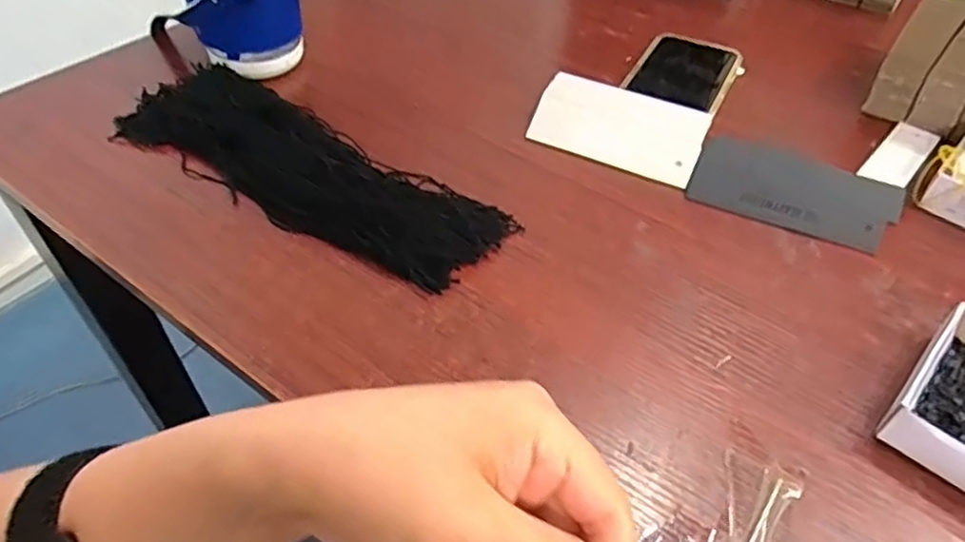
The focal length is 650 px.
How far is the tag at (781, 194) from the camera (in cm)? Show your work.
Edges: (697, 161), (895, 222)
Real size ≈ 14.4 cm
Size in pixels = √((895 - 697)² + (222 - 161)²) = 207 px
Distance = focal length · real size / size in pixels = 650 · 14.4 / 207 = 45.2 cm
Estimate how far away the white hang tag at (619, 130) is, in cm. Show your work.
Edges: (539, 100), (700, 153)
Real size ≈ 12.9 cm
Size in pixels = √((700 - 539)² + (153 - 100)²) = 169 px
Distance = focal length · real size / size in pixels = 650 · 12.9 / 169 = 49.6 cm
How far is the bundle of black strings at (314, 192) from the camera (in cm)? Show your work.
Edges: (144, 88), (477, 261)
Real size ≈ 26.0 cm
Size in pixels = √((477 - 144)² + (261 - 88)²) = 375 px
Distance = focal length · real size / size in pixels = 650 · 26.0 / 375 = 45.1 cm
